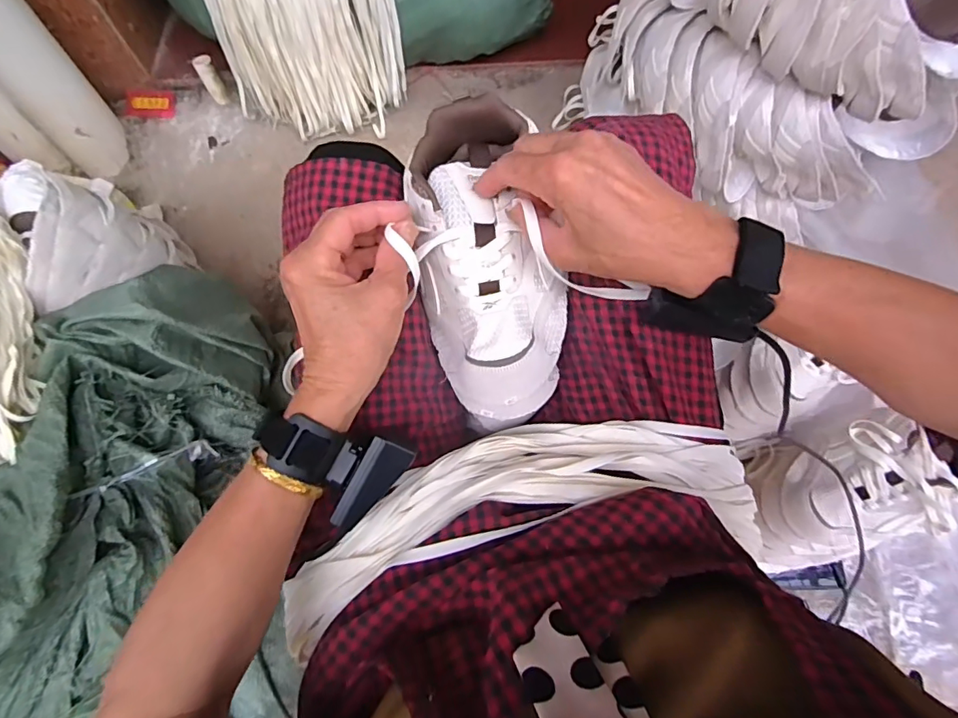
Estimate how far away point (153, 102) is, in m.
0.94
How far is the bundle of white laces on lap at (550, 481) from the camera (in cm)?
37.2
